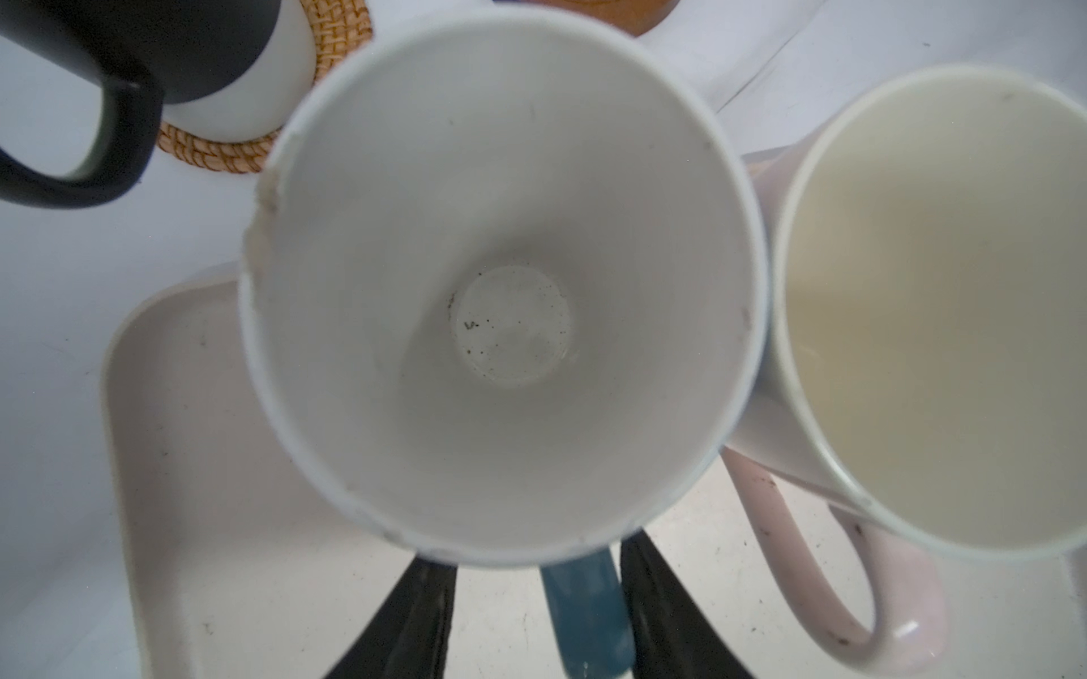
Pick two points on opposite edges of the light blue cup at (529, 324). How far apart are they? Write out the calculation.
Real size ≈ 7.9 cm
Edges: (258, 206), (738, 416)
Apparent size = √((738 - 258)² + (416 - 206)²) = 524 px
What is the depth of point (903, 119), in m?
0.073
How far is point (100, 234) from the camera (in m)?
0.156
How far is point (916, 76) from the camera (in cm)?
6.6
